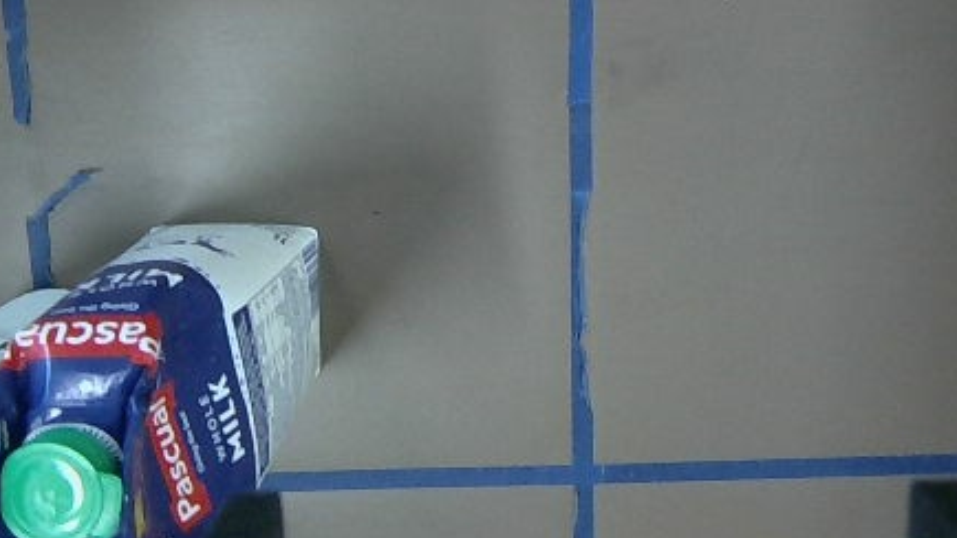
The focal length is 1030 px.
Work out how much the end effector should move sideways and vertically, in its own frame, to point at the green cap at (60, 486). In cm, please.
Left by 13.3 centimetres; down by 4.7 centimetres
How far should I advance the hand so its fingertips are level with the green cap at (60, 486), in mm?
108 millimetres
